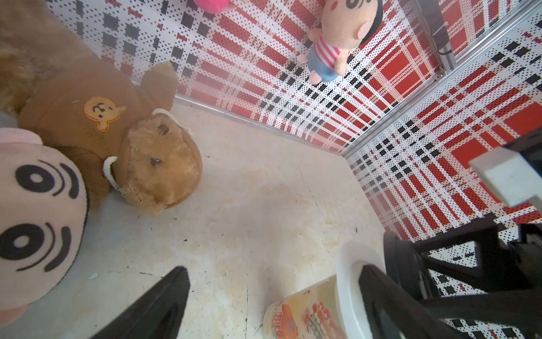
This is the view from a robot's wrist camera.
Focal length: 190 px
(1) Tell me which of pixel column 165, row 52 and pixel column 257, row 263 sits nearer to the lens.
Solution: pixel column 257, row 263
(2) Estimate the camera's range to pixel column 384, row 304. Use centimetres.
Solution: 7.6 cm
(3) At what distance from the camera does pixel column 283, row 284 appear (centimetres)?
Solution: 33.7 cm
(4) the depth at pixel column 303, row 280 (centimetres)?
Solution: 36.8 cm
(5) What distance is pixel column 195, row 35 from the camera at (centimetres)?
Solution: 40.1 cm
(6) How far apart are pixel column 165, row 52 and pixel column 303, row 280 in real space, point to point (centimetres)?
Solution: 52.4 cm
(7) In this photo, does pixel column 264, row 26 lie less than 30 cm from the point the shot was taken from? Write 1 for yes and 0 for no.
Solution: 0
